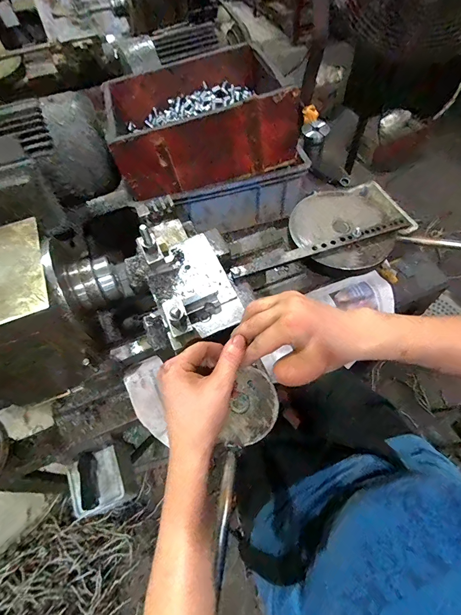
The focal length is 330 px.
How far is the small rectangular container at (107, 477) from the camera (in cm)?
57.9
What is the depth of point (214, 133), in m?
0.616
